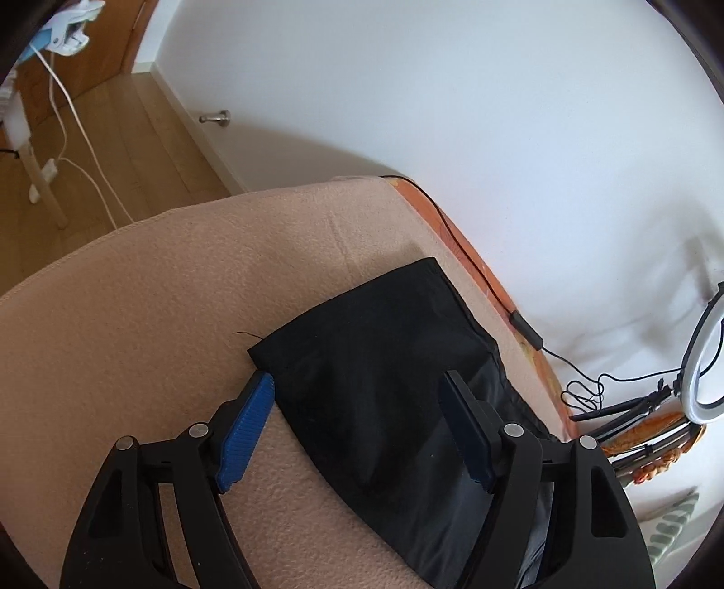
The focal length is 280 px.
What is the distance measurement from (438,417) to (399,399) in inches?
1.35

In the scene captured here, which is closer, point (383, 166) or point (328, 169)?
point (383, 166)

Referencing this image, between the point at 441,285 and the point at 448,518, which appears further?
the point at 441,285

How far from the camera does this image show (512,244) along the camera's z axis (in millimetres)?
366

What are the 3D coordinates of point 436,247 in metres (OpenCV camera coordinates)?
(0.092, -0.061, 0.309)

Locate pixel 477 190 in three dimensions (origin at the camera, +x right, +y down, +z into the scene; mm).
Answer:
(177, -162, 361)

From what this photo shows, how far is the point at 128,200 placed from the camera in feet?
1.528

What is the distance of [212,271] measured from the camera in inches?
5.45

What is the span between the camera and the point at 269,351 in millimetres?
135

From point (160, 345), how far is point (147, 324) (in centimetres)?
1.2

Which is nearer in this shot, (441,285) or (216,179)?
(441,285)

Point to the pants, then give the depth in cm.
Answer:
(385, 376), 16.9 cm

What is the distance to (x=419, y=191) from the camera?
384 mm

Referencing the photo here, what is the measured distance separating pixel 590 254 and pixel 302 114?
0.557 meters

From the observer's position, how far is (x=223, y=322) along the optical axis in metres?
0.129

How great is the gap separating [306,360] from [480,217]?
0.352m

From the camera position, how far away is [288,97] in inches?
17.45

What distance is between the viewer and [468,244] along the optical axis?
0.394 m
